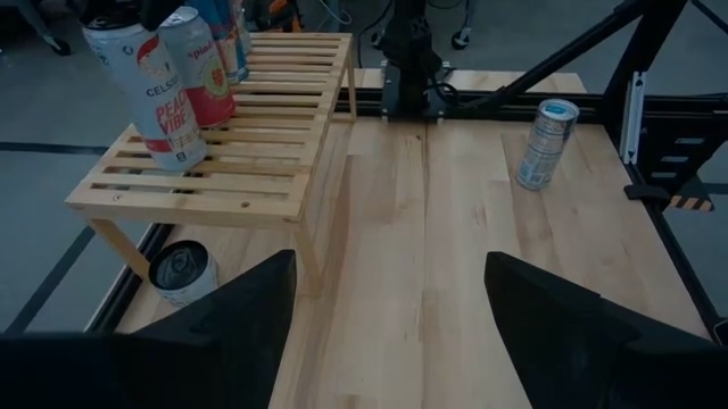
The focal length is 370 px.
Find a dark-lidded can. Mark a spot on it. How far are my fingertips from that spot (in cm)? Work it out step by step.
Where the fingertips would meet: at (400, 272), depth ~ 11.0 cm
Dark-lidded can: at (130, 49), depth ~ 30.5 cm
Ahead = object depth - fingertip depth = 30.5 - 11.0 = 19.5 cm
Right of the fingertips ~ -20.7 cm
Down from the fingertips ~ -15.2 cm
Straight-line distance = sqrt(ahead**2 + right**2 + down**2) = sqrt(19.5**2 + (-20.7)**2 + (-15.2)**2) = 32.2 cm
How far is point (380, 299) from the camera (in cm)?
47.5
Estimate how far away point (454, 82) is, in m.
0.807
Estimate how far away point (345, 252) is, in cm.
52.6
